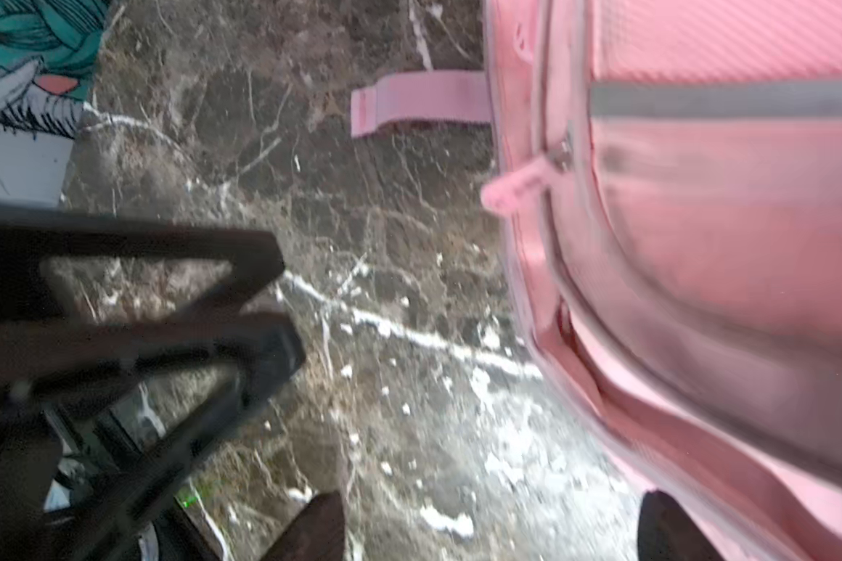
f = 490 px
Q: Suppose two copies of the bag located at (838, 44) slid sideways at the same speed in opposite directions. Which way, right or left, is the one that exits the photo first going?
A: Right.
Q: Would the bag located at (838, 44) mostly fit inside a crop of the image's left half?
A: No.
